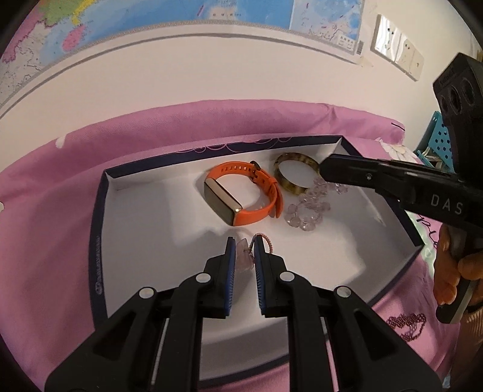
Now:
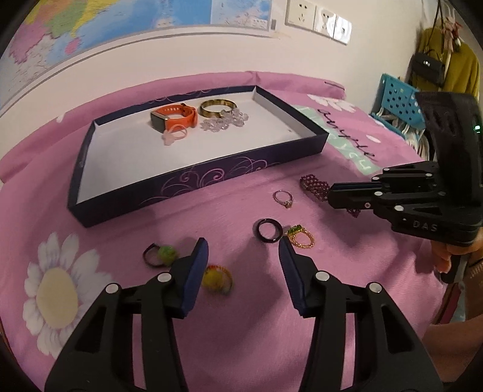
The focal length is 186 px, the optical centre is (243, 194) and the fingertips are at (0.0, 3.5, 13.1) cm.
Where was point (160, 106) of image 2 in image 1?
[216, 159]
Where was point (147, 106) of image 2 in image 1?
[195, 156]
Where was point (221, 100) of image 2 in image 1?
[301, 155]
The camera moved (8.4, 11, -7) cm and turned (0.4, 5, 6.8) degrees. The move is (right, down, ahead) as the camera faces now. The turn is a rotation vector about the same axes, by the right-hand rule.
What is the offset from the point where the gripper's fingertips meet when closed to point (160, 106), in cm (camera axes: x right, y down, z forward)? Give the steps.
Same point in image 1: (216, 159)
Lens distortion: too large to triangulate
Depth ≈ 25.1 cm
Right of the camera ≈ -13.3 cm
Down from the camera ≈ -14.2 cm
From the fingertips = (right, down, depth) - fingertips = (-13.3, -14.2, 25.1) - (0.0, 3.5, 13.1) = (-13.3, -17.7, 12.0) cm
Would closing now pinch that exact spot? no
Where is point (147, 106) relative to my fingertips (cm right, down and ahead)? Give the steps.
Same point in image 1: (195, 156)
Lens distortion: too large to triangulate
Depth ≈ 24.1 cm
Right of the camera ≈ -15.1 cm
Down from the camera ≈ -13.9 cm
From the fingertips = (right, down, depth) - fingertips = (-15.1, -13.9, 24.1) - (0.0, 3.5, 13.1) = (-15.1, -17.4, 11.0) cm
Would closing now pinch that exact spot? no
